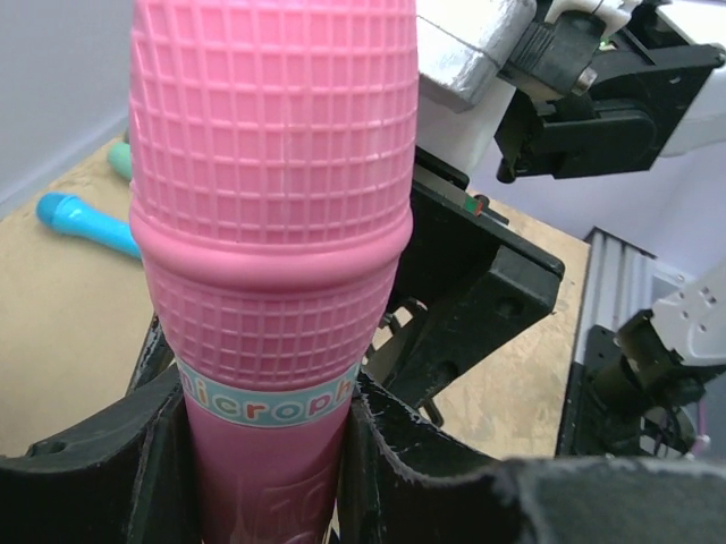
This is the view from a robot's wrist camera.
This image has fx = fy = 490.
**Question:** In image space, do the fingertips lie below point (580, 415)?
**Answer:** no

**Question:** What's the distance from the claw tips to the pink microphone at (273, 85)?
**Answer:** approximately 10.2 centimeters

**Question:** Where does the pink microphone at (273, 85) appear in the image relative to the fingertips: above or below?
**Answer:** above

